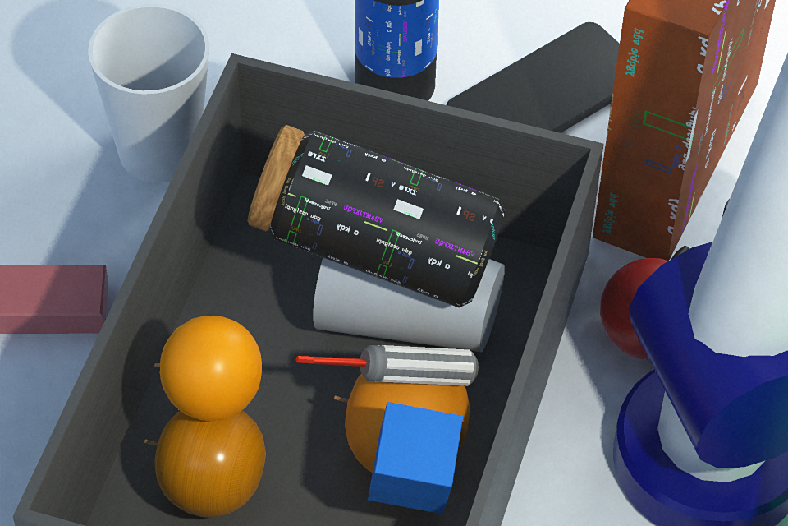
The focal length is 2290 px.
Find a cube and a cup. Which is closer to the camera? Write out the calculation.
Cube: pixel (415, 458), depth ~ 137.1 cm
Cup: pixel (151, 63), depth ~ 162.5 cm
Compare the depths: 137.1 < 162.5
Closer: cube
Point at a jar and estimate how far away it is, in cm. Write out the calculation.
Pixel: (377, 215)
Edges: (261, 172), (489, 257)
Apparent size = sqrt((489 - 261)**2 + (257 - 172)**2) = 243 px
True size ~ 15.1 cm
Distance from the camera = focal length * true size / apparent size = 2290 * 15.1 / 243 = 142.3 cm
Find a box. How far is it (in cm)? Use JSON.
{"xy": [674, 113], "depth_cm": 147.7}
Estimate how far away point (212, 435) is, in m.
1.419
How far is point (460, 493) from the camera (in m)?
1.481
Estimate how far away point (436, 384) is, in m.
1.423
